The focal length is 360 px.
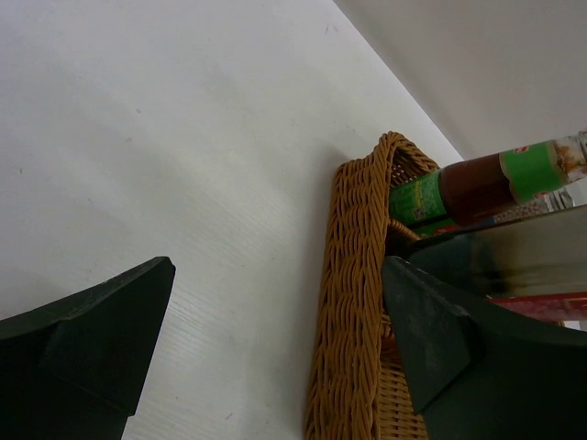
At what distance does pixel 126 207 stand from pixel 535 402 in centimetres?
21.1

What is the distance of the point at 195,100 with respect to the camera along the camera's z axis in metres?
0.27

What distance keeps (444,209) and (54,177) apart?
26.7 cm

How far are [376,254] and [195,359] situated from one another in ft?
0.47

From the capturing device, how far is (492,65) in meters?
0.50

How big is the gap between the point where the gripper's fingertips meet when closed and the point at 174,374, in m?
0.11

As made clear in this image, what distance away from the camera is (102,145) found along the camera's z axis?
216 mm

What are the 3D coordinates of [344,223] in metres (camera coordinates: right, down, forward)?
(0.049, -0.002, 0.307)

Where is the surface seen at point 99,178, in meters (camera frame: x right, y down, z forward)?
(-0.110, -0.028, 0.209)

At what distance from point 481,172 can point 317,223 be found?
0.440ft

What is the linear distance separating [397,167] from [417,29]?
265mm

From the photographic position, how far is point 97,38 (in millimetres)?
235

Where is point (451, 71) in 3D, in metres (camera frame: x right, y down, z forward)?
(0.245, -0.227, 0.525)

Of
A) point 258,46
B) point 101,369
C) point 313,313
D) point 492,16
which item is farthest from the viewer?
point 492,16

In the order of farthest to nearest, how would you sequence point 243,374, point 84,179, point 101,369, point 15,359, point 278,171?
point 278,171 > point 243,374 > point 84,179 > point 101,369 > point 15,359

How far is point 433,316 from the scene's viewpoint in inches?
3.82

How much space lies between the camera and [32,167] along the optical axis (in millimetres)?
189

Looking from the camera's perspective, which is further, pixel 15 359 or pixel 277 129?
pixel 277 129

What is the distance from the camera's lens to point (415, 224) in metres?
0.30

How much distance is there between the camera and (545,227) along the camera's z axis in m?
0.21

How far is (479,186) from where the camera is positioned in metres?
0.27

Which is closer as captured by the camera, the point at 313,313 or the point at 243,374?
the point at 243,374

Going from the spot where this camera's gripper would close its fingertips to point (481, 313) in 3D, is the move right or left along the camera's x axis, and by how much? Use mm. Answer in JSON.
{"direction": "right", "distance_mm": 51}

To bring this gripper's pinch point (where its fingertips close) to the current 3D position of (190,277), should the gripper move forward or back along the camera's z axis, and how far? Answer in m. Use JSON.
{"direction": "forward", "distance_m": 0.077}

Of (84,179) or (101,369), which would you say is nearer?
(101,369)

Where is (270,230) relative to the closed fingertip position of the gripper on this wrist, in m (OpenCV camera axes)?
(-0.008, -0.012, 0.131)

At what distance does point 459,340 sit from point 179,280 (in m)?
0.18
